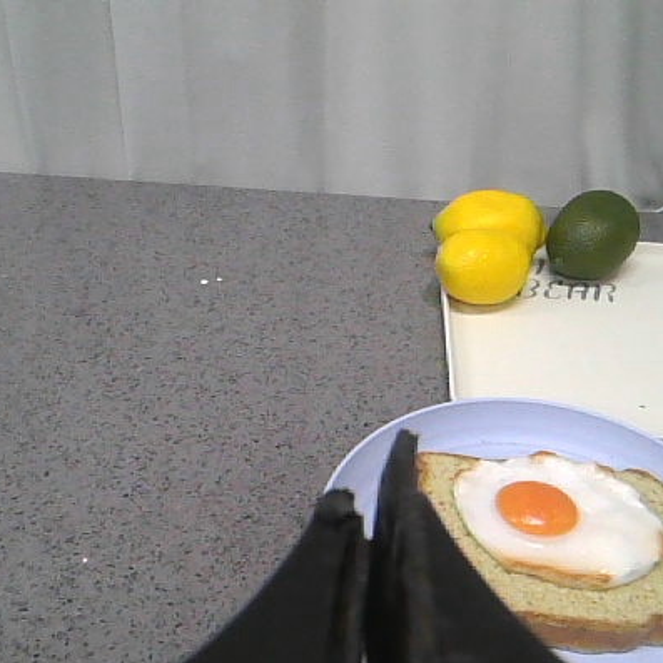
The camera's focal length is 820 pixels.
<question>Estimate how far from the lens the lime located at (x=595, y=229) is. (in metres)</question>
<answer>About 0.632 metres.</answer>
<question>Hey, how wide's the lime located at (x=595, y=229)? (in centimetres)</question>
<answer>Probably around 6.3 centimetres.</answer>
